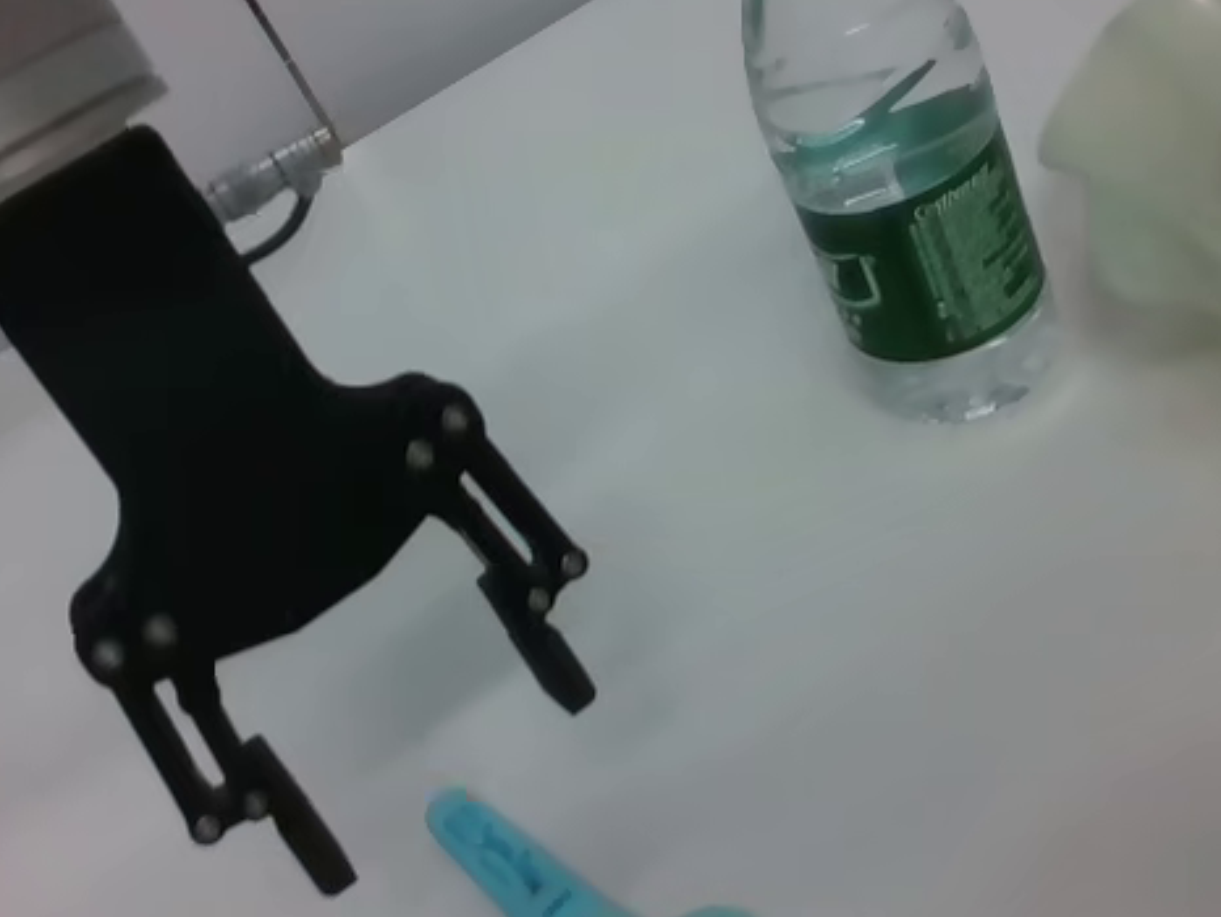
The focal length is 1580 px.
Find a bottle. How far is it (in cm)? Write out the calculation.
Position in the image: (863, 58)
Edge pixels: (768, 142), (984, 70)
Apparent size = √((984 − 768)² + (142 − 70)²) = 228 px
True size ≈ 5.8 cm
Distance = focal length × true size / apparent size = 1580 × 5.8 / 228 = 40.2 cm
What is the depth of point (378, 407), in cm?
32.7
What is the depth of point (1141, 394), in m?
0.443
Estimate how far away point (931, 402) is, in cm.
46.1
